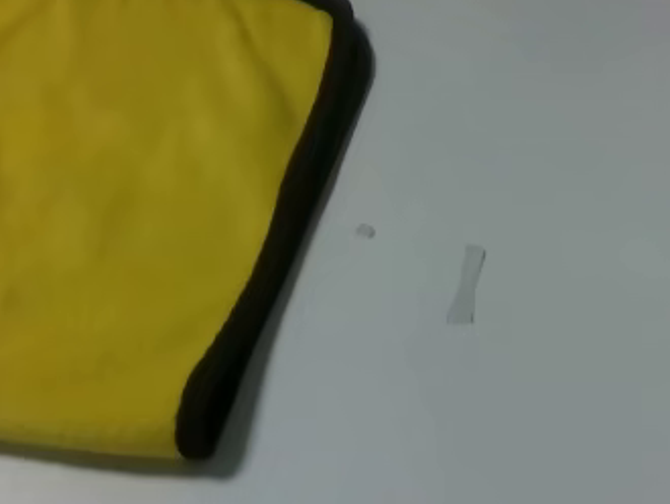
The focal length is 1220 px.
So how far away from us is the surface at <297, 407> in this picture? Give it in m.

Maybe 0.448 metres.

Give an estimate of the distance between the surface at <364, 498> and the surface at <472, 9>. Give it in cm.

About 27.8 centimetres.

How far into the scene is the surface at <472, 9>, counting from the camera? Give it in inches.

Somewhere near 23.6 inches.

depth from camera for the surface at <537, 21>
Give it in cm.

Roughly 58.8 centimetres from the viewpoint.

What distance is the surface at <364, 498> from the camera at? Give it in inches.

Estimated at 16.5 inches.

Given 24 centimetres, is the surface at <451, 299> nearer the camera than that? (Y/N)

N.

